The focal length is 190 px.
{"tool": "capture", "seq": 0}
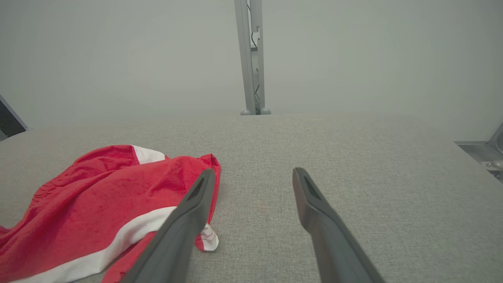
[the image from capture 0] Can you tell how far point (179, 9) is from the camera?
~0.54 meters
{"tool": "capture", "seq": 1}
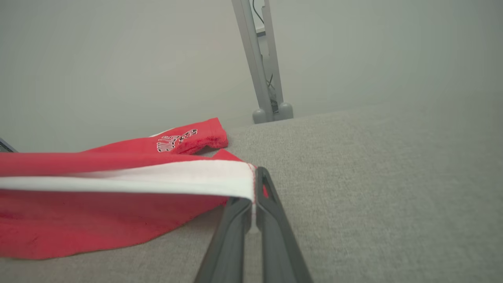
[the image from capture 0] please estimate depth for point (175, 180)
~0.21 meters
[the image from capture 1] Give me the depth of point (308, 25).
~0.41 meters
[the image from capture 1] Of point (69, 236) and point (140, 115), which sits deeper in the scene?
point (140, 115)
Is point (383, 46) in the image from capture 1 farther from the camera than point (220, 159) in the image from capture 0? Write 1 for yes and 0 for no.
1
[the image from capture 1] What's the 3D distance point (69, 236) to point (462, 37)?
~0.75 meters
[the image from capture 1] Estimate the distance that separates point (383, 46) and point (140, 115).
~0.67 meters
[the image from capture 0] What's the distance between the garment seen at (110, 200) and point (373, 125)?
~0.43 meters
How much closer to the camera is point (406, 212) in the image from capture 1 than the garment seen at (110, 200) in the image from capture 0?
0.07 meters
